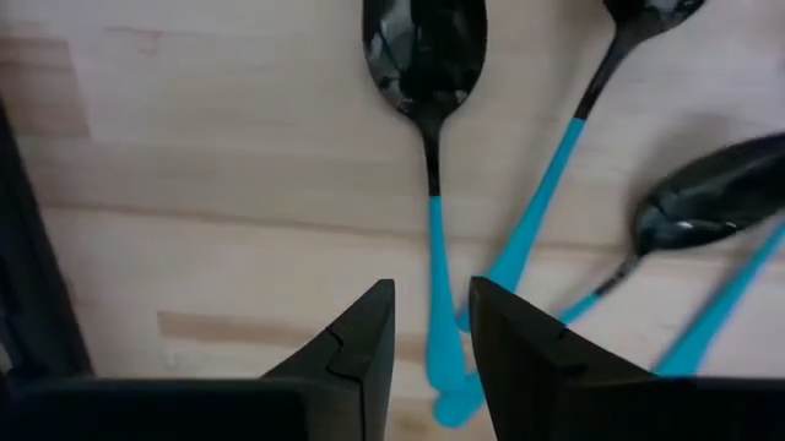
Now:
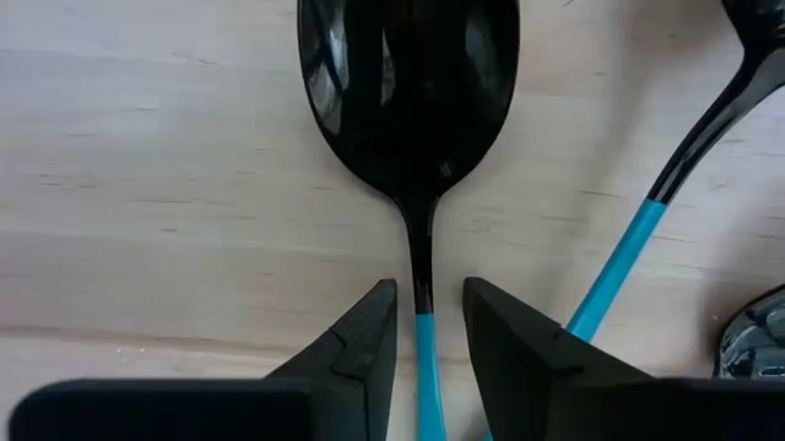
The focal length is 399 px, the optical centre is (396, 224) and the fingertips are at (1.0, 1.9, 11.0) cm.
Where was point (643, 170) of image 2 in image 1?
[573, 99]
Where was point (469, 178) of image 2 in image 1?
[462, 107]
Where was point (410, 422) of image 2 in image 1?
[426, 288]
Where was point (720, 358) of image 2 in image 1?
[636, 231]
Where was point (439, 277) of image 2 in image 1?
[444, 174]
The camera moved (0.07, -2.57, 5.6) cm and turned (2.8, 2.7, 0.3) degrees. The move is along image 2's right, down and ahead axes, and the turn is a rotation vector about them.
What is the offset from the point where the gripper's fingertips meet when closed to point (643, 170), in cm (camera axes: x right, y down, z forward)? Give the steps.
In image 1: (573, 99)
Lens distortion: small
Without the rotation = (573, 99) rotated by (-2.8, -2.7, -0.3) degrees = (548, 121)
Disparity in x = 548 - 643 = -95 px
Pixels from centre = 548 - 396 = 152 px
Depth = (focal length × move right - pixels from centre × move ahead) / disparity = (399 × 0.07 - 152 × 5.6) / (-95) = (27.93 - 851.2) / (-95) = -823.27 / (-95) = 8.7 cm
Right of the camera = (x - centre x) × depth / focal length = (643 - 396) × 8.7 / 399 = 5.4 cm
Down from the camera = (y - centre y) × depth / focal length = (170 - 224) × 8.7 / 399 = -1.2 cm
Offset = (right, down, depth) - fingertips = (5.4, -1.2, 8.7) - (1.0, 1.9, 11.0) = (4.4, -3.1, -2.3) cm
Between the fingers? no
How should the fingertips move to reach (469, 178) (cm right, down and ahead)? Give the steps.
In image 1: (462, 107)
Lens distortion: small
Without the rotation = (462, 107) rotated by (-2.8, -2.7, -0.3) degrees = (442, 128)
Disparity in y = 128 - 178 = -50 px
Pixels from centre = 128 - 224 = -96 px
Depth = (focal length × move down - pixels from centre × move ahead) / disparity = (399 × (-2.57) - (-96) × 5.6) / (-50) = (-1025.43 - (-537.6)) / (-50) = -487.83 / (-50) = 9.8 cm
Right of the camera = (x - centre x) × depth / focal length = (469 - 396) × 9.8 / 399 = 1.8 cm
Down from the camera = (y - centre y) × depth / focal length = (178 - 224) × 9.8 / 399 = -1.1 cm
Offset = (right, down, depth) - fingertips = (1.8, -1.1, 9.8) - (1.0, 1.9, 11.0) = (0.8, -3.0, -1.2) cm
Between the fingers? no
